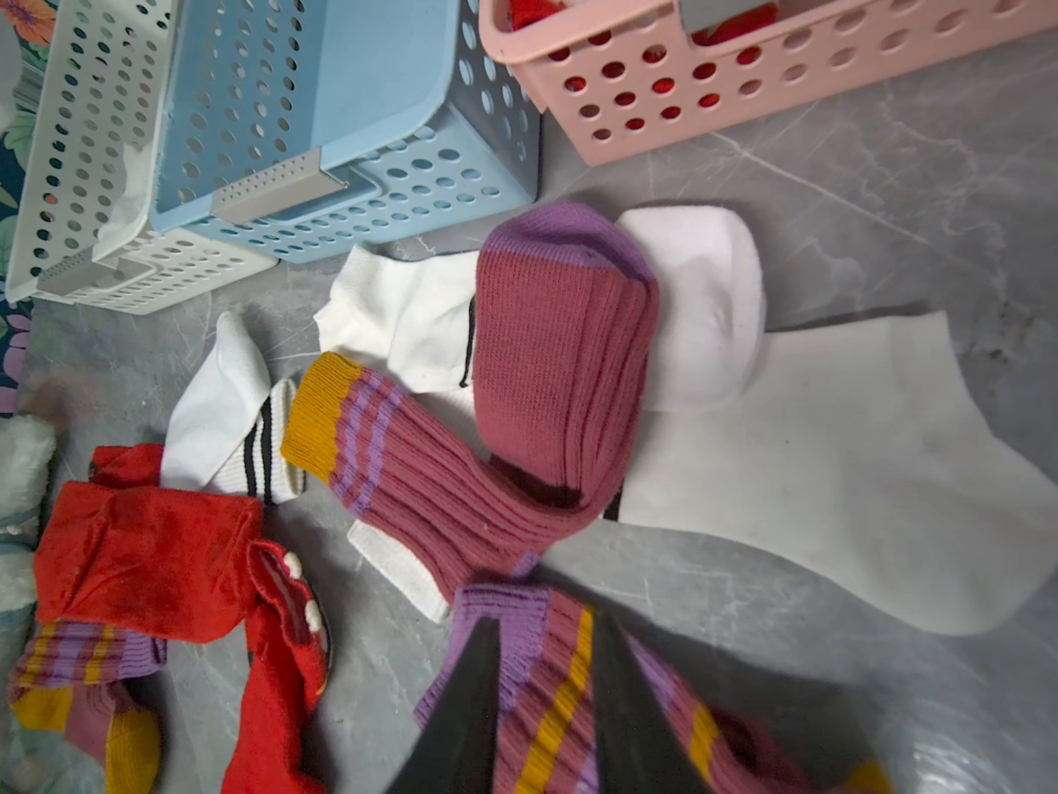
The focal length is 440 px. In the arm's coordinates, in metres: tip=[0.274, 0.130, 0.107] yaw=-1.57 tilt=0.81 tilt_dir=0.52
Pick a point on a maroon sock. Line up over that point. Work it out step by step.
Maroon sock: at (563, 695)
Going straight down, the gripper lands at: (649, 571)
Gap right in the picture ≈ -0.033 m
Gap up in the picture ≈ -0.045 m
Picture right, in the arm's axes = (cos(yaw), sin(yaw)) = (cos(-1.57), sin(-1.57)) = (0.001, -1.000)
Picture up, in the arm's axes = (-sin(yaw), cos(yaw)) = (1.000, 0.001)
Move = gap right × picture right + gap up × picture up = -0.033 × (0.001, -1.000) + (-0.045) × (1.000, 0.001) = (-0.045, 0.033) m
Target = tip + move = (0.274, 0.130) + (-0.045, 0.033) = (0.229, 0.163) m
Distance to move = √((-0.045)² + 0.033²) = 0.056 m
Already lined up (within 0.02 m)? 0.056 ≥ 0.02, so no
